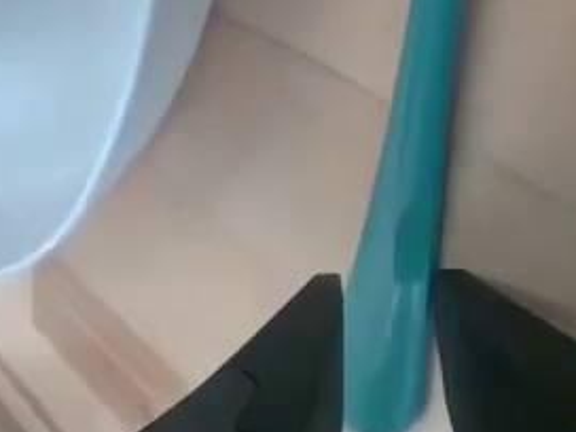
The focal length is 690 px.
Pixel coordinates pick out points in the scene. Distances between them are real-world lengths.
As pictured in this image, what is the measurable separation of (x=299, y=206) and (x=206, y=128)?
0.027m

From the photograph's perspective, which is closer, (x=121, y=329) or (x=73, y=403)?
(x=121, y=329)

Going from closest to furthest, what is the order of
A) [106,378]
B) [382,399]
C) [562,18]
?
[562,18] < [382,399] < [106,378]

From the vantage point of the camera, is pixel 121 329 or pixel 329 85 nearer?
pixel 329 85

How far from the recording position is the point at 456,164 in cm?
10.3

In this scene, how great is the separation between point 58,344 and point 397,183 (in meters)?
0.159

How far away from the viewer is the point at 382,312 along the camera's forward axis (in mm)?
109

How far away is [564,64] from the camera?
87mm

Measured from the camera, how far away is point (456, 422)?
0.097 metres

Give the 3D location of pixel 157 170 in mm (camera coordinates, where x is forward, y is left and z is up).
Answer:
(158, 29, 10)

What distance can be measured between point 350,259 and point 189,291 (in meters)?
0.053

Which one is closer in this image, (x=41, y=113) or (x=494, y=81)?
(x=494, y=81)

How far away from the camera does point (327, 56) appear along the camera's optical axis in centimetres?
11.4

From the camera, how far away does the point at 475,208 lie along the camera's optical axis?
104 mm

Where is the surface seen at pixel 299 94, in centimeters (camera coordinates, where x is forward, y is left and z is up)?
(12.1, -0.2, 2.1)

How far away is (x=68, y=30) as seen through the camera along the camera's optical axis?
0.159 metres

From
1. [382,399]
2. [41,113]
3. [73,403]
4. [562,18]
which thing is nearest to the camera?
[562,18]

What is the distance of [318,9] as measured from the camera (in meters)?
0.112

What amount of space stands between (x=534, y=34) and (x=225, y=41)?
0.061 meters

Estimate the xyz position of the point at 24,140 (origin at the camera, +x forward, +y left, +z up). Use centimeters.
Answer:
(18.7, 7.0, 2.0)

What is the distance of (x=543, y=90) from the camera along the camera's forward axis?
0.296ft

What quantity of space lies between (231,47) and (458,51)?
0.048 m
